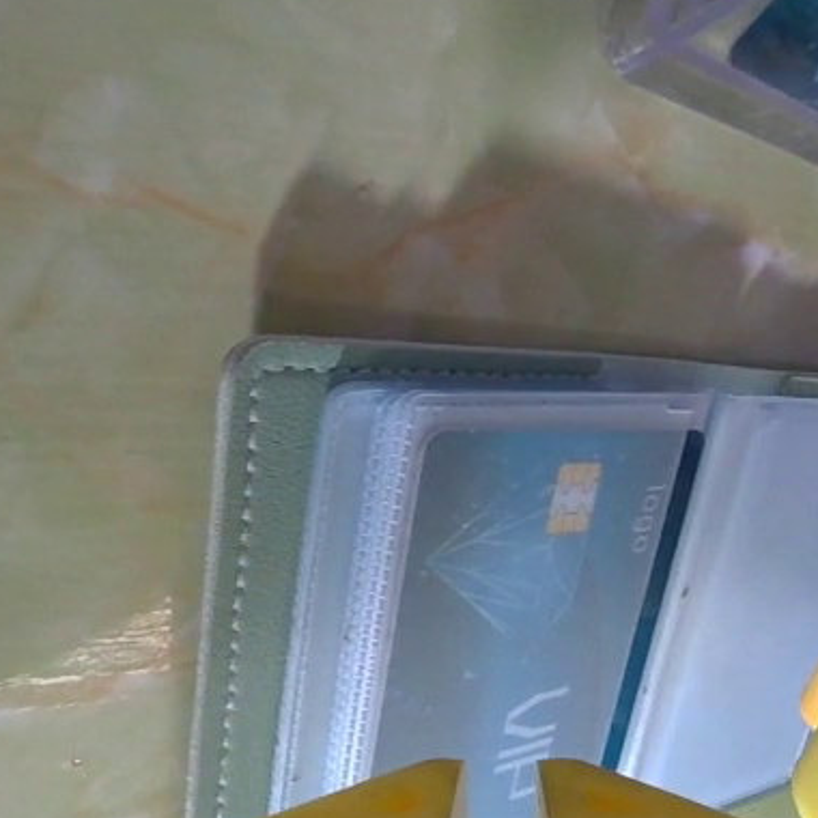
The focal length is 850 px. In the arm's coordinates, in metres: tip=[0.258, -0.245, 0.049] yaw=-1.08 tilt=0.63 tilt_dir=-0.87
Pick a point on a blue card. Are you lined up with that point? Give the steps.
Blue card: pixel (491, 614)
Spot straight below the gripper: (395, 648)
Gap right in the image: about 0.015 m
Gap up in the image: about 0.001 m
Image right, in the arm's axes = (cos(yaw), sin(yaw)) = (cos(-1.08), sin(-1.08)) = (0.471, -0.882)
Image up, in the arm's axes = (-sin(yaw), cos(yaw)) = (0.882, 0.471)
Move = gap right * image right + gap up * image up = 0.015 * (0.471, -0.882) + 0.001 * (0.882, 0.471) = (0.008, -0.013) m
New position = tip + move = (0.258, -0.245) + (0.008, -0.013) = (0.266, -0.258) m
Length of the move = sqrt(0.008^2 + (-0.013)^2) = 0.015 m
Lined up (within 0.02 m)? 0.015 < 0.02, so yes
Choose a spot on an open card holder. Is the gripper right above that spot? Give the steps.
Open card holder: pixel (244, 614)
Spot straight below the gripper: (395, 648)
Gap right in the image: about -0.017 m
Gap up in the image: about 0.007 m
Image right, in the arm's axes = (cos(yaw), sin(yaw)) = (cos(-1.08), sin(-1.08)) = (0.471, -0.882)
Image up, in the arm's axes = (-sin(yaw), cos(yaw)) = (0.882, 0.471)
Move = gap right * image right + gap up * image up = -0.017 * (0.471, -0.882) + 0.007 * (0.882, 0.471) = (-0.002, 0.018) m
New position = tip + move = (0.258, -0.245) + (-0.002, 0.018) = (0.256, -0.227) m
Length of the move = sqrt((-0.002)^2 + 0.018^2) = 0.018 m
Lined up (within 0.02 m)? 0.018 < 0.02, so yes
